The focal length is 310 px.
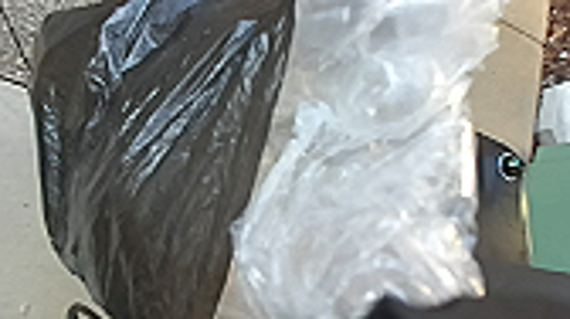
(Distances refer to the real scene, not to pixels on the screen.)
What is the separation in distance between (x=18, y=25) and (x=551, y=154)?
1.467 metres

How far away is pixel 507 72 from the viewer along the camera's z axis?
3.443 ft

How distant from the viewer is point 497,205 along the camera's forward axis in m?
0.562

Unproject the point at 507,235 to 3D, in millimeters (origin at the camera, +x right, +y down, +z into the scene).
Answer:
(404, 139, 558)

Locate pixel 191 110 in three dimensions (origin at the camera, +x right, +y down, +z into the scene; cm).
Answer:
(-4.3, -2.3, 14.2)

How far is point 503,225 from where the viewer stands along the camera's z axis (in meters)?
0.560

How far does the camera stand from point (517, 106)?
1.042 metres

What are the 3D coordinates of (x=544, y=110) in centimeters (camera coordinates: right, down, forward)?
(96.5, -18.4, 114.2)

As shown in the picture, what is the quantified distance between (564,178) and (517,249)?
0.539 metres

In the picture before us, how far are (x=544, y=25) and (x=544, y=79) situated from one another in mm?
198

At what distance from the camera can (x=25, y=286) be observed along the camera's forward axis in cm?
59.9

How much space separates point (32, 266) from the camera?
0.607 m

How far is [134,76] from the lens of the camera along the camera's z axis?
6.50 inches

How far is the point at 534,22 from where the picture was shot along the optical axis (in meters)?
1.124

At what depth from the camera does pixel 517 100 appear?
1.046 m

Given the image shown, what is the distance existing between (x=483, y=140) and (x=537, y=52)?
2.657 ft

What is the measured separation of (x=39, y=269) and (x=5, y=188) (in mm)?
176
